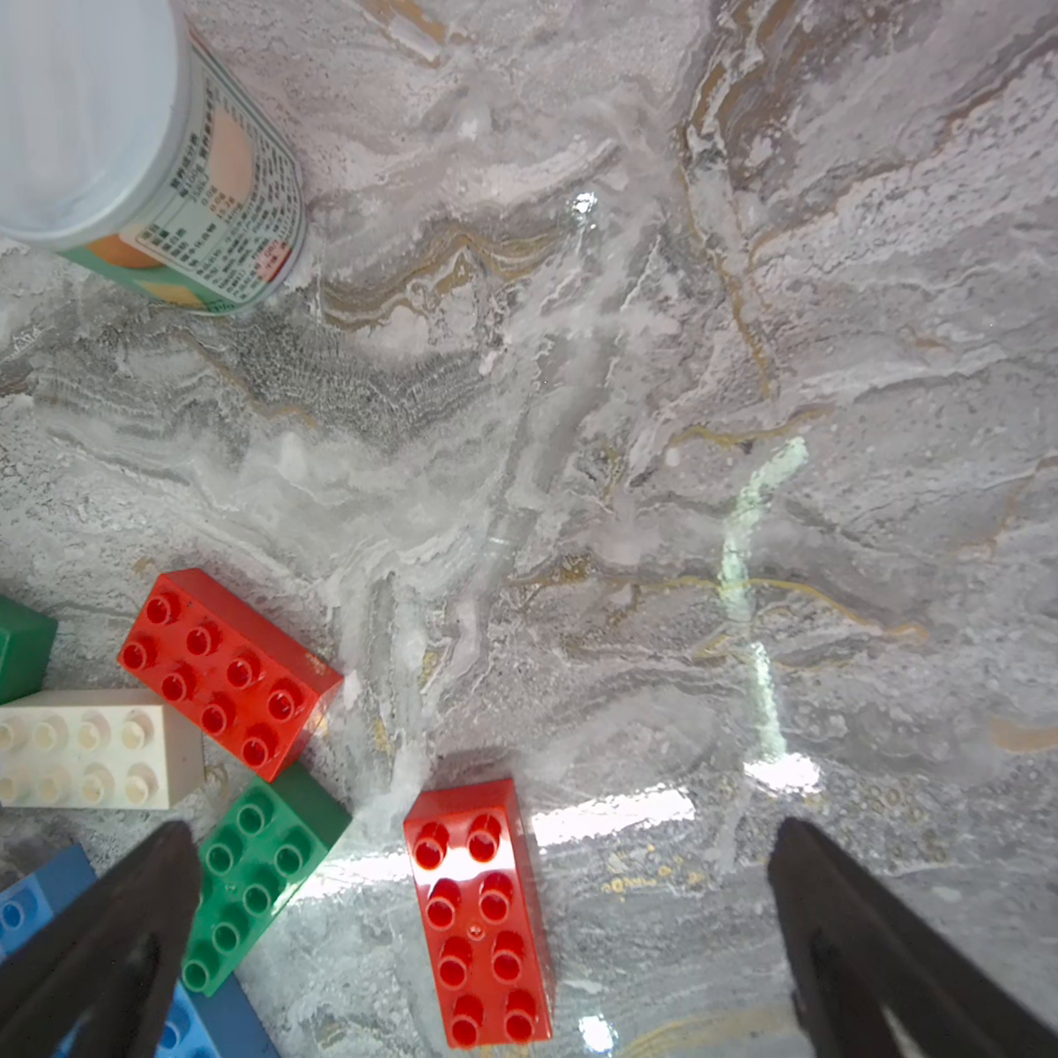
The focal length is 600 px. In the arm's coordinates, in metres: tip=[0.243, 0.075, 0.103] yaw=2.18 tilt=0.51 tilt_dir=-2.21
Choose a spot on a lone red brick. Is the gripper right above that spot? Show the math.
Lone red brick: at (480, 914)
Going straight down, the gripper lands at: (533, 698)
Error right in the picture ≈ -0.013 m
Error up in the picture ≈ -0.052 m
Picture right, in the arm's axes = (cos(yaw), sin(yaw)) = (cos(2.18), sin(2.18)) = (-0.572, 0.820)
Picture up, in the arm's axes = (-sin(yaw), cos(yaw)) = (-0.820, -0.572)
Move = error right × picture right + error up × picture up = -0.013 × (-0.572, 0.820) + (-0.052) × (-0.820, -0.572) = (0.050, 0.019) m
Target = tip + move = (0.243, 0.075) + (0.050, 0.019) = (0.293, 0.094) m
Length of the move = √(0.050² + 0.019²) = 0.053 m
Lined up (within 0.02 m)? 0.053 ≥ 0.02, so no
